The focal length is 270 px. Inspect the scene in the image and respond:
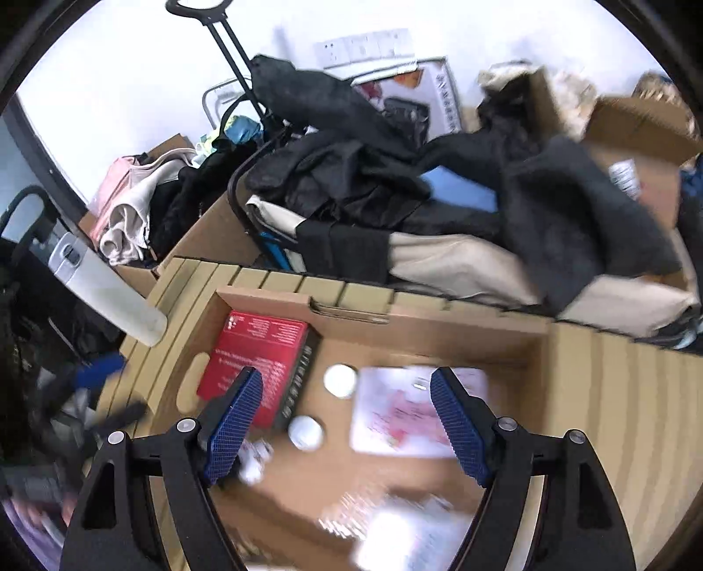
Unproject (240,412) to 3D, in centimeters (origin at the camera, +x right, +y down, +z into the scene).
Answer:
(-3.8, 4.1, 8.5)

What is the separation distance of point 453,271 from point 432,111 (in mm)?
433

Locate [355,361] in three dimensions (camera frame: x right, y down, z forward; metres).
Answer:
(0.009, 0.061, 0.254)

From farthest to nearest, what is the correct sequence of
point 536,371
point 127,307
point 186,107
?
point 186,107 → point 127,307 → point 536,371

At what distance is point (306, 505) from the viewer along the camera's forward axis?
0.188 meters

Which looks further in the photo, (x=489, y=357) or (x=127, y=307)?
(x=127, y=307)

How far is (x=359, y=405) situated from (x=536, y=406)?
0.140m

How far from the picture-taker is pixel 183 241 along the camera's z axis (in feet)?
1.618

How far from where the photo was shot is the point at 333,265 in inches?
15.39

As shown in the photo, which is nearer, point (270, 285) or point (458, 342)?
point (458, 342)

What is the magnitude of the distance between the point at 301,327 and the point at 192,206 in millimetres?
457

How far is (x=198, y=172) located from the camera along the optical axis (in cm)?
47.1

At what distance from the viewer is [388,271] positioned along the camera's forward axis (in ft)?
1.158

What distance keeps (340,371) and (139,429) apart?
12.76 inches

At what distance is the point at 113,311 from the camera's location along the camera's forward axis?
281 mm

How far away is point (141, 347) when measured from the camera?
1.205ft

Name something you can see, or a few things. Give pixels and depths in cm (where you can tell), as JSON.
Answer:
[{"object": "slatted wooden table", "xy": [615, 395]}, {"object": "white cylinder", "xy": [110, 290]}, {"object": "open cardboard box", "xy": [440, 334], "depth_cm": 19.8}, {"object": "red box", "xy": [259, 352], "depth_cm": 24.6}]

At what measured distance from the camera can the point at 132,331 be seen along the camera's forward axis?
32.1cm
